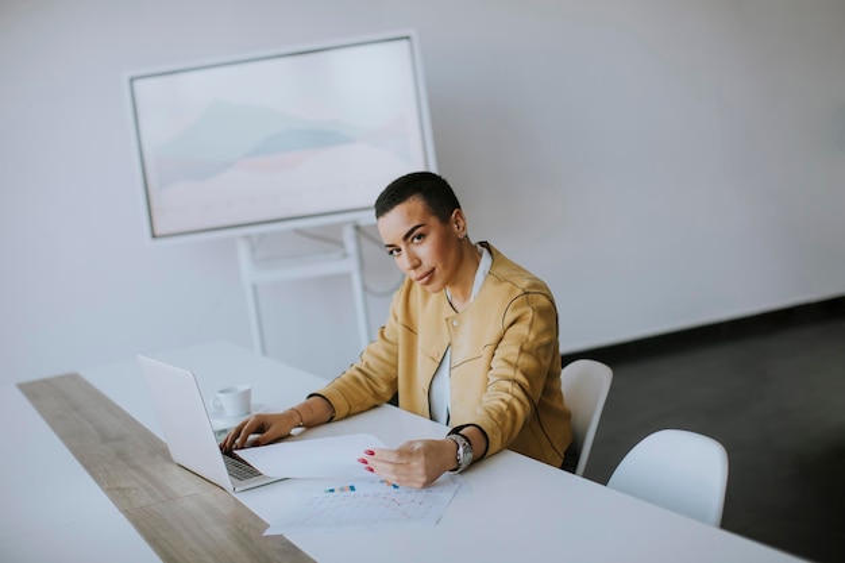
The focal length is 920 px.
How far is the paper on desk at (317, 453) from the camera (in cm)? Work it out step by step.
Endpoints: (234, 452), (365, 452)
True span ≈ 24.0 cm
Apparent span = 365 - 234 = 131 px
Depth = focal length · true span / apparent span = 920 · 24.0 / 131 = 168.5 cm
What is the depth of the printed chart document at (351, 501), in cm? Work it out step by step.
Endpoints: (277, 516), (452, 500)
True span ≈ 28.4 cm
Apparent span = √((452 - 277)² + (516 - 500)²) = 176 px
Depth = focal length · true span / apparent span = 920 · 28.4 / 176 = 148.5 cm
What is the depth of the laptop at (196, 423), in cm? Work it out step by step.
Endpoints: (138, 354), (248, 490)
True span ≈ 32.5 cm
Apparent span = √((248 - 138)² + (490 - 354)²) = 175 px
Depth = focal length · true span / apparent span = 920 · 32.5 / 175 = 170.9 cm
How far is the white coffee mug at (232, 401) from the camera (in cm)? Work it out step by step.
Endpoints: (212, 401), (251, 401)
True span ≈ 8.9 cm
Apparent span = 251 - 212 = 39 px
Depth = focal length · true span / apparent span = 920 · 8.9 / 39 = 209.9 cm
